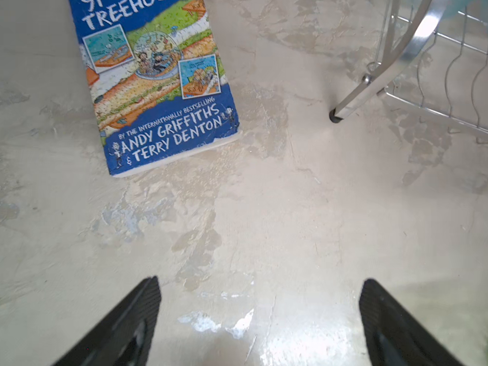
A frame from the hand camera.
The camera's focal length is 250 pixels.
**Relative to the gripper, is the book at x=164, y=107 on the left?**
yes

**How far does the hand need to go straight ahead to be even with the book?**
171 millimetres

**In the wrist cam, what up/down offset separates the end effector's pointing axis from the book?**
17 millimetres up

